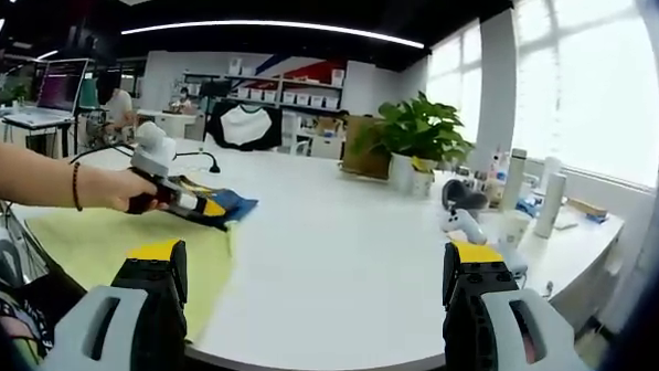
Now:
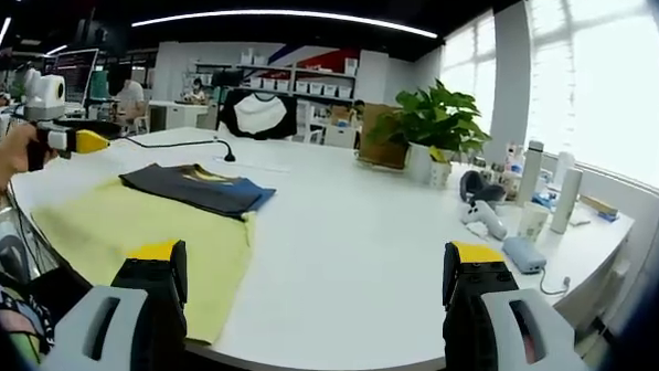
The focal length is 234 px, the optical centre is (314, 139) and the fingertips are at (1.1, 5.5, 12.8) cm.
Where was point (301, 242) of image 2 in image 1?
[282, 250]
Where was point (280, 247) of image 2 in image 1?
[261, 255]
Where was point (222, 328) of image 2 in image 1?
[205, 329]
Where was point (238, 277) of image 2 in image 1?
[221, 283]
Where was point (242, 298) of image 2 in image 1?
[224, 303]
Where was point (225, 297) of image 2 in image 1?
[207, 301]
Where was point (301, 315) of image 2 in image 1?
[280, 318]
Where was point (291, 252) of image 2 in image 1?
[272, 260]
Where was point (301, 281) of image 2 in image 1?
[281, 286]
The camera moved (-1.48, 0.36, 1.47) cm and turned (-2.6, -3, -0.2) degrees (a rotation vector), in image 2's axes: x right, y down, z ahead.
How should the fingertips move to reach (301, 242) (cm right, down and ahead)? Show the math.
Match in image 1: (282, 250)
Lens distortion: small
With the camera's turn undone = (282, 250) rotated by (2.6, 3, 0.2) degrees = (295, 237)
Disparity in x = 295 − 301 = -6 px, too small to triangulate
Estimated depth ≈ 32.7 cm
Right of the camera ≈ -2.0 cm
Down from the camera ≈ 15.4 cm
From the fingertips = (right, down, depth) − fingertips = (-2.0, 15.4, 32.7) − (1.1, 5.5, 12.8) = (-3.1, 9.9, 19.9) cm
If I closed now, would that point be between the fingertips? no
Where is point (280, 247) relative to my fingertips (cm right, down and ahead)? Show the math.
Match in image 1: (261, 255)
Lens distortion: too large to triangulate
Estimated depth ≈ 30.3 cm
Right of the camera ≈ -4.8 cm
Down from the camera ≈ 15.3 cm
From the fingertips = (right, down, depth) − fingertips = (-4.8, 15.3, 30.3) − (1.1, 5.5, 12.8) = (-5.9, 9.8, 17.5) cm
If I closed now, would that point be between the fingertips? no
